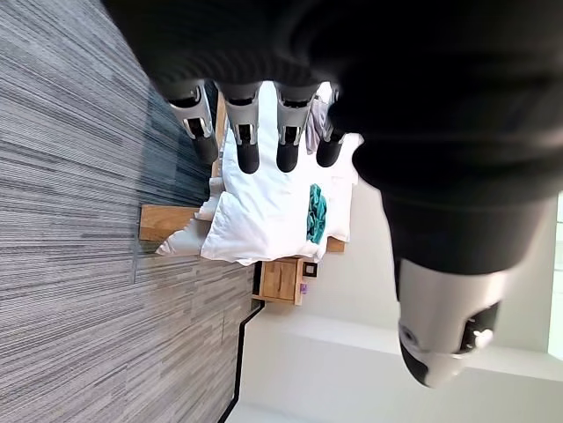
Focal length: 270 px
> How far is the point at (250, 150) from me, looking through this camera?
Roughly 172 millimeters.
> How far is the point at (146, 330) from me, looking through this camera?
Roughly 1027 millimeters.
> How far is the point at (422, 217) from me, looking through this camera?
Roughly 64 millimeters.
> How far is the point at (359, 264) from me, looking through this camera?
Roughly 2397 millimeters.
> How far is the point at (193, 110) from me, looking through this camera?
Roughly 121 millimeters.
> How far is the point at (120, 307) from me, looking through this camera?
Roughly 893 millimeters.
